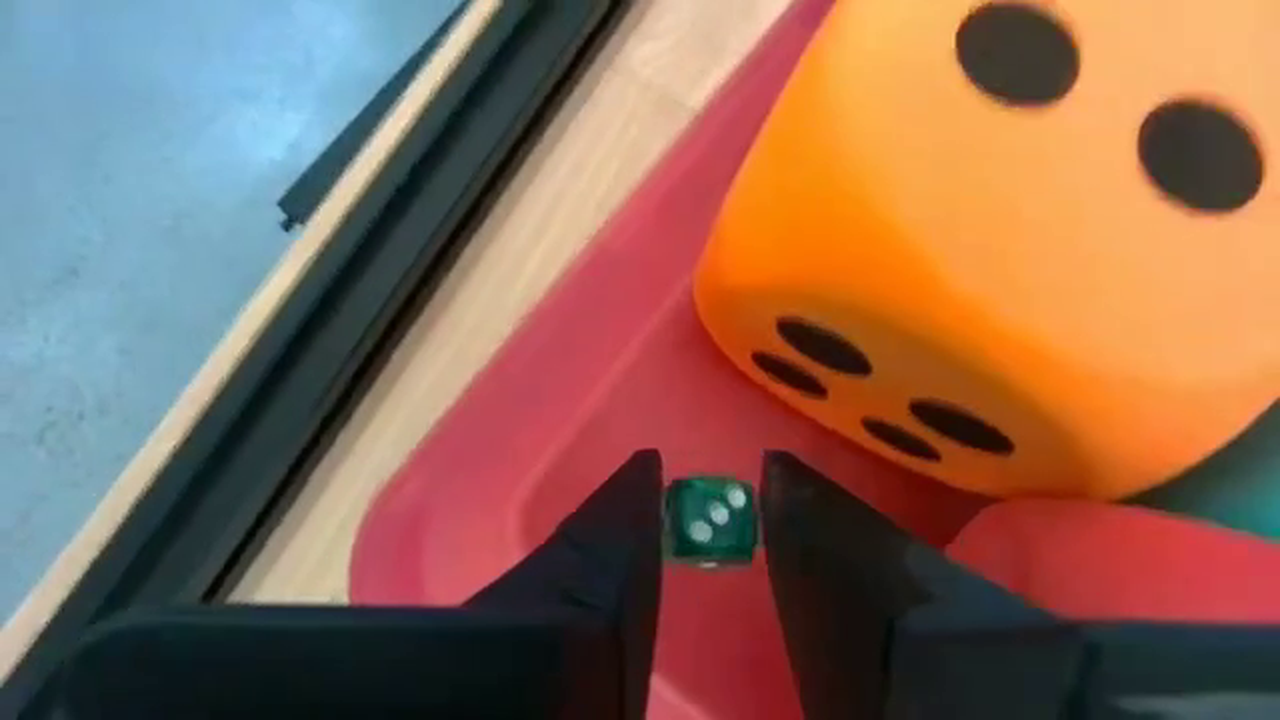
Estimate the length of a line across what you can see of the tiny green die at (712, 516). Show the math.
Actual size ≈ 1.3 cm
Opposite edges: (712, 477), (712, 567)
Size in pixels = 567 - 477 = 90 px
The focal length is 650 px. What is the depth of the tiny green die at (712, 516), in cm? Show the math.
Depth = focal length · actual size / size in pixels = 650 · 1.3 / 90 = 9.4 cm
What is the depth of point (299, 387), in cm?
14.6
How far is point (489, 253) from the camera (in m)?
0.157
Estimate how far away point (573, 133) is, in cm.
16.4
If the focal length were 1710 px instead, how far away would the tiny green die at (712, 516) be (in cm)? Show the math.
Depth = focal length · actual size / size in pixels = 1710 · 1.3 / 90 = 24.7 cm
